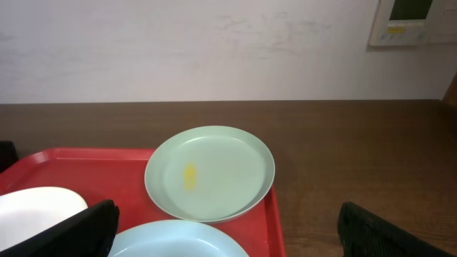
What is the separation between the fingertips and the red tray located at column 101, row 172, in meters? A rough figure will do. 0.35
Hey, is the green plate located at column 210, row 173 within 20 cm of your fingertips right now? No
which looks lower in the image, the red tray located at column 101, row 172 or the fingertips The fingertips
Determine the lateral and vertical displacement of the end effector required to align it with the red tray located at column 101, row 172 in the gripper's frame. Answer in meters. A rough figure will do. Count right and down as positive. (-0.20, 0.15)
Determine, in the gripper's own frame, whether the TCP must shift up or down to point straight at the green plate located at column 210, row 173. down
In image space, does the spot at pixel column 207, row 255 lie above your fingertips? No
